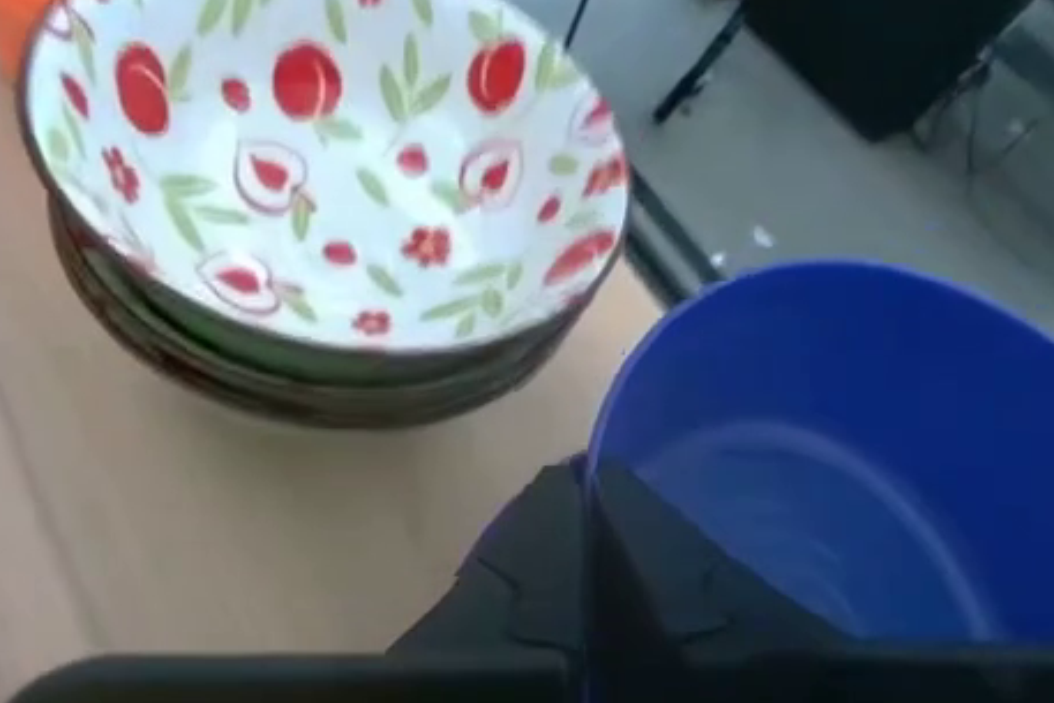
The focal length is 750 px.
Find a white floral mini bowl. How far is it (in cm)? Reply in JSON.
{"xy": [317, 130], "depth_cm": 19.8}
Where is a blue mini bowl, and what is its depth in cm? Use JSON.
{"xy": [896, 448], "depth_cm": 15.4}
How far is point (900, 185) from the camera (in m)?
2.09
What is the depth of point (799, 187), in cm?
192.8
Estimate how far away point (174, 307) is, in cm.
12.8
